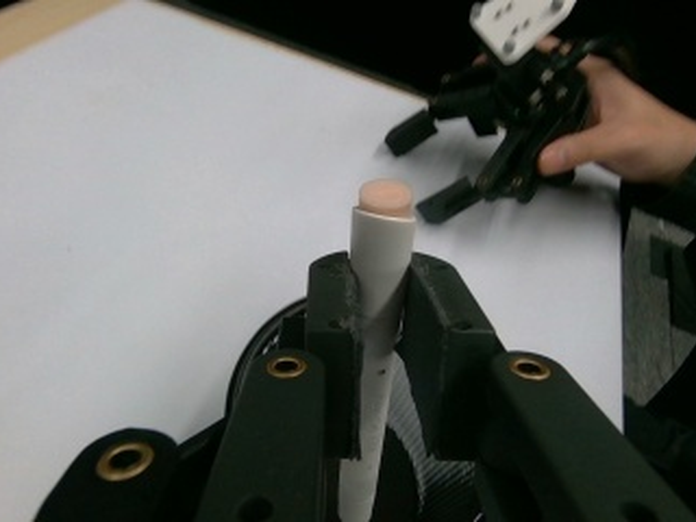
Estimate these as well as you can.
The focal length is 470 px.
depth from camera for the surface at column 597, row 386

Looks like 27.8 centimetres.

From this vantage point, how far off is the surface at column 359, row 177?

Approximately 36.1 centimetres.

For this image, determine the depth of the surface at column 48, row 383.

22.6 centimetres.

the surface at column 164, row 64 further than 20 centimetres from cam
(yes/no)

yes

